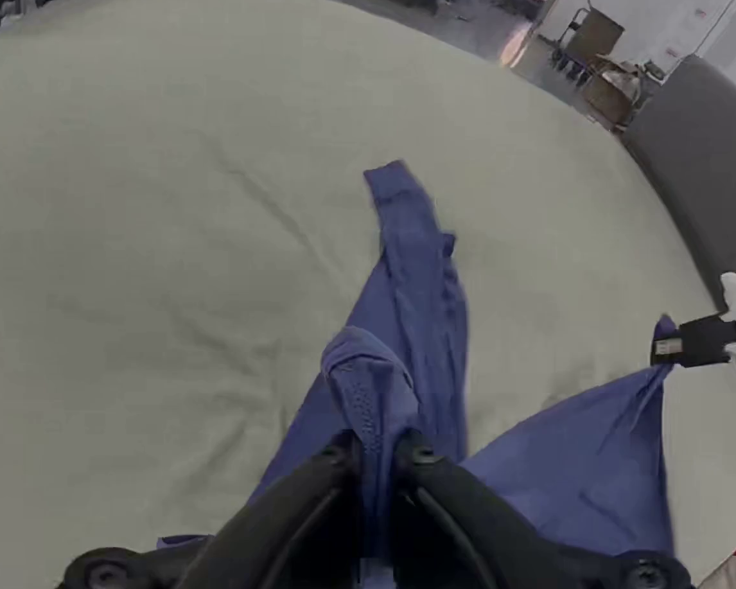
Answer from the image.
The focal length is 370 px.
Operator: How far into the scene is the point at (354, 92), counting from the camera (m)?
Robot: 0.580
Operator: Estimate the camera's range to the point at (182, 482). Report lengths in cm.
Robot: 22.9
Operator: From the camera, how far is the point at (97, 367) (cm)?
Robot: 24.3
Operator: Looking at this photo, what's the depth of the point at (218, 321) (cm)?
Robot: 30.2
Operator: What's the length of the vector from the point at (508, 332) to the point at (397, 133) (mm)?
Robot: 355
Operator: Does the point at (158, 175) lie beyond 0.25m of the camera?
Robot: yes
